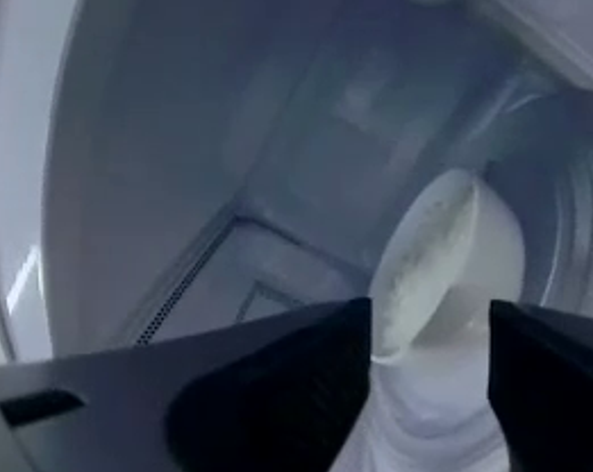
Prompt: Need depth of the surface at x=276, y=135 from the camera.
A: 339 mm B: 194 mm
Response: A

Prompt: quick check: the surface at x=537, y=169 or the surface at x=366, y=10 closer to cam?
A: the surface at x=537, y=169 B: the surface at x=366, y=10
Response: A

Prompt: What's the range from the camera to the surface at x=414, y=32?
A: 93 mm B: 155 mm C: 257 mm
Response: C

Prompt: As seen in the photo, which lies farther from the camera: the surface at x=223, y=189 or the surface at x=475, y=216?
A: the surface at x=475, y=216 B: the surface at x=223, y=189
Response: B

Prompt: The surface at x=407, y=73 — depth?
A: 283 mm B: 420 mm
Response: A

